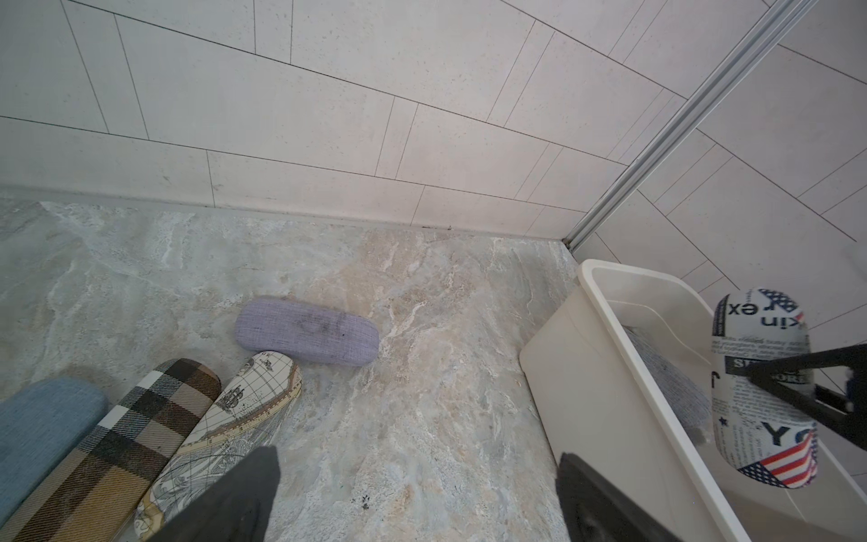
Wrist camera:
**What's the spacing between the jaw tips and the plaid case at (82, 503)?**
27.1 centimetres

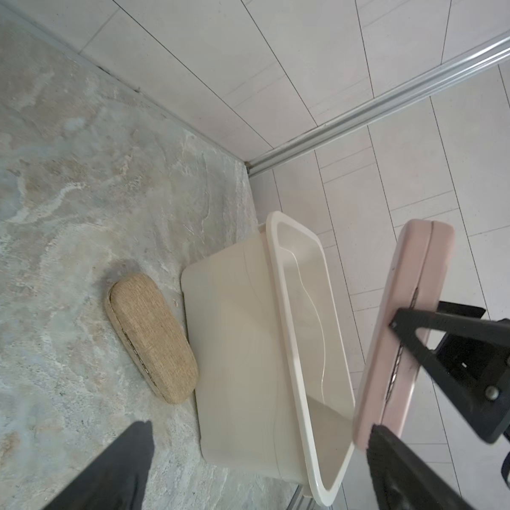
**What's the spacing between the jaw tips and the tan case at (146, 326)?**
26.3 centimetres

